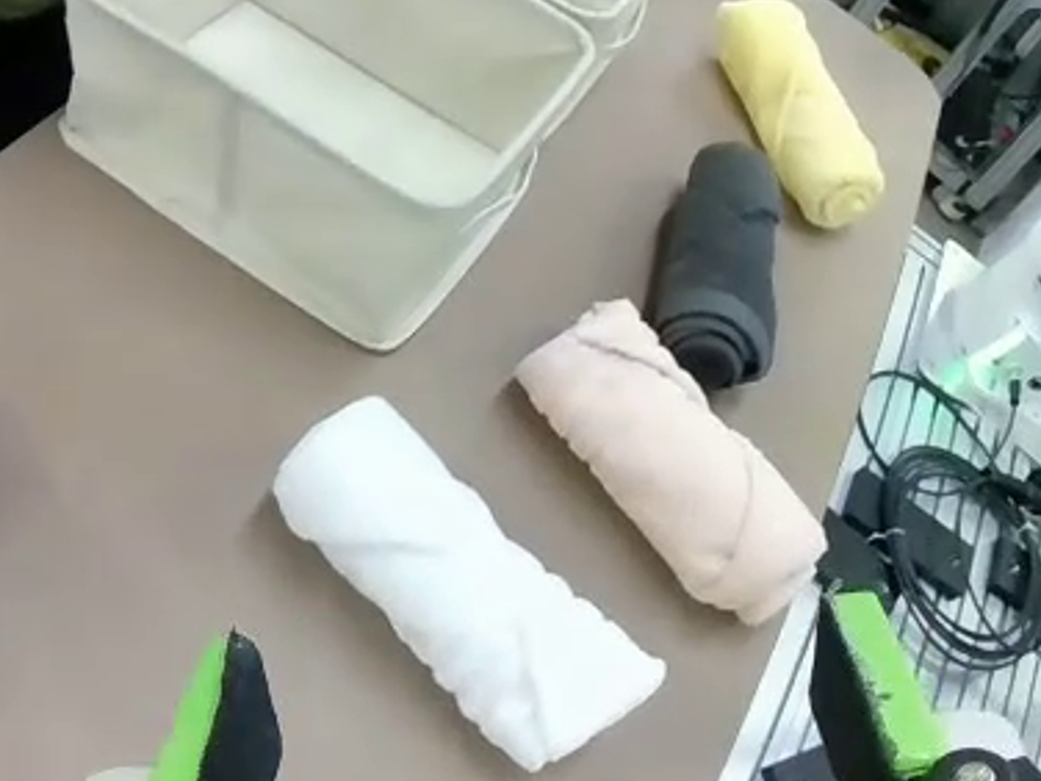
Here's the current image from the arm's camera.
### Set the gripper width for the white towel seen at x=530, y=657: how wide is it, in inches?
2.8 inches

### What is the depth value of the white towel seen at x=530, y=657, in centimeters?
46.8 centimeters

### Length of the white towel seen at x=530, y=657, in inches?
8.1 inches

